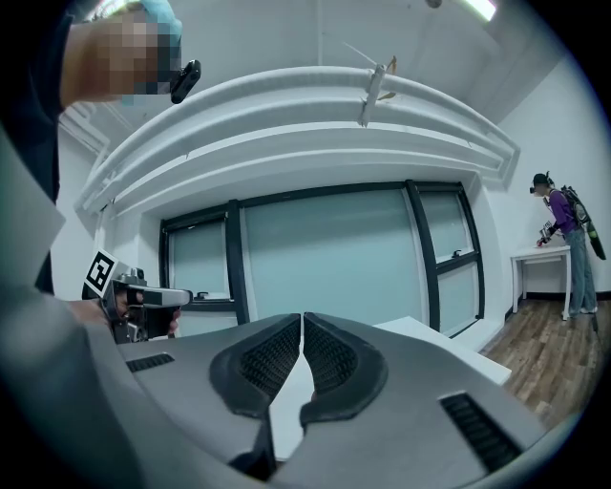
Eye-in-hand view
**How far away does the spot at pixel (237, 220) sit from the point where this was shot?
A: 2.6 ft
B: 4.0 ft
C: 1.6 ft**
B

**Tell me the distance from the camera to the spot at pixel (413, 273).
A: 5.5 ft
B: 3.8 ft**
B

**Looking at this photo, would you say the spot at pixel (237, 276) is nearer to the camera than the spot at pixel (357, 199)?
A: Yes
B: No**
A

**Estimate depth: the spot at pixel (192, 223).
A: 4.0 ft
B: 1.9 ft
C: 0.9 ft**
A

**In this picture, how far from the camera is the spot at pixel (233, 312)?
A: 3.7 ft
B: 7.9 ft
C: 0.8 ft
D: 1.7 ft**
A

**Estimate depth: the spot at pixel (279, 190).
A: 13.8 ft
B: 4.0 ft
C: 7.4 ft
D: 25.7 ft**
B

